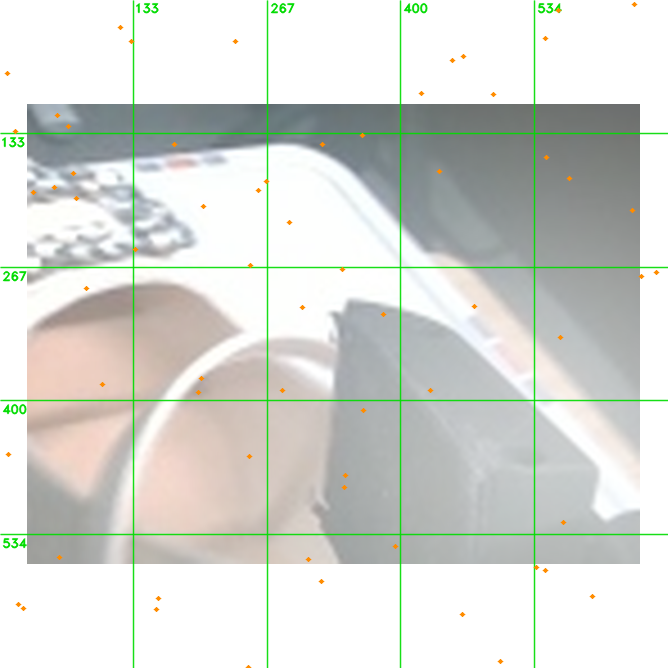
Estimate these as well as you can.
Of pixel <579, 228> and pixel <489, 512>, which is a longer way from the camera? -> pixel <579, 228>
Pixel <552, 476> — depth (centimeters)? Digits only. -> 8.0
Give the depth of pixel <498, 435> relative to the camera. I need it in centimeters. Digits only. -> 8.4
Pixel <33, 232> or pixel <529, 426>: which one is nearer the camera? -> pixel <529, 426>
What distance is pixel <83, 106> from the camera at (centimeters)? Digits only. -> 167.5
